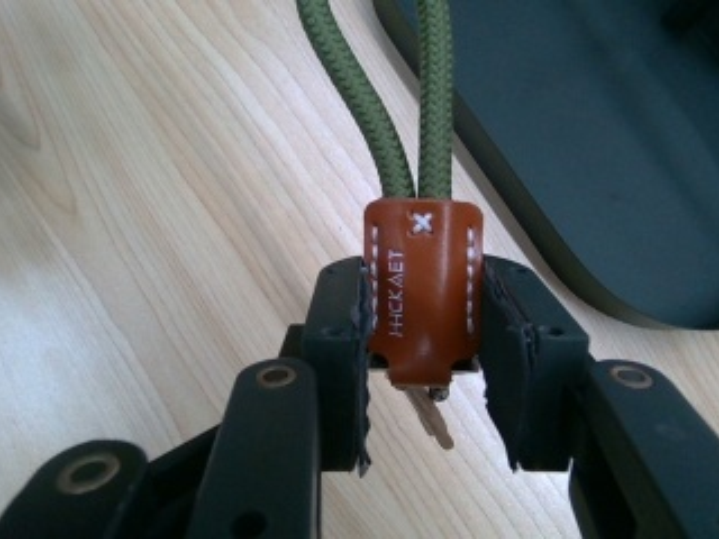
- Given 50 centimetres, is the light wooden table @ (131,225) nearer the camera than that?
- yes
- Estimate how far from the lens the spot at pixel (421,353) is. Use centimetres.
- 9.4 centimetres
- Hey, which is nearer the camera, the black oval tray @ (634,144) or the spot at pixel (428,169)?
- the spot at pixel (428,169)
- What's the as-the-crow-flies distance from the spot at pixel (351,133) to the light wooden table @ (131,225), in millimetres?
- 120 millimetres
